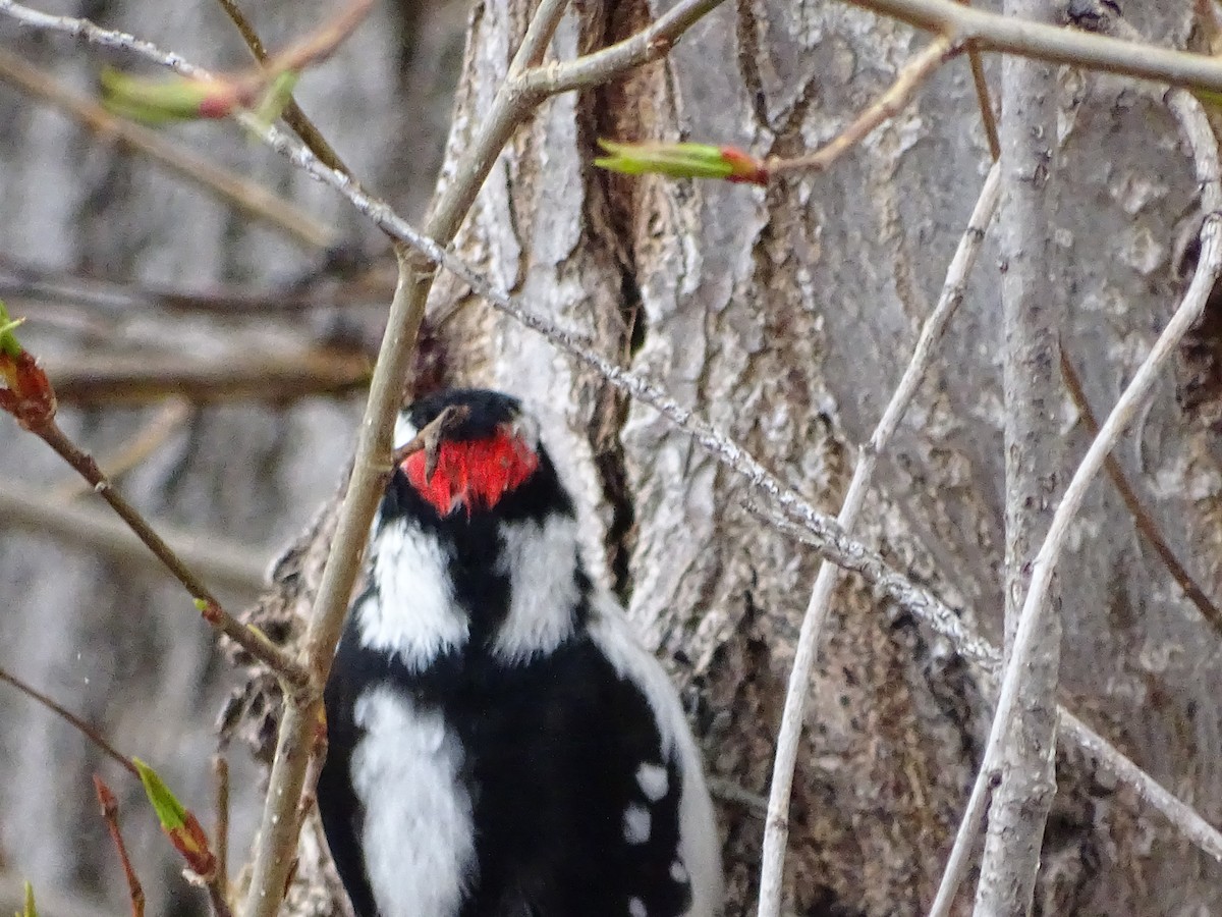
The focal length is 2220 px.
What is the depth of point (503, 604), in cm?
47.8
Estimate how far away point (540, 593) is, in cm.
48.0
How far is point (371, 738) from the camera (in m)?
0.480
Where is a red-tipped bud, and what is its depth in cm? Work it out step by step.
Position in the image: (683, 161)
Opposite edges: (595, 159), (766, 167)
Apparent size = sqrt((766 - 595)**2 + (167 - 159)**2) = 171 px
Physical size ~ 2.5 cm
Depth = focal length * physical size / apparent size = 2220 * 2.5 / 171 = 32.5 cm
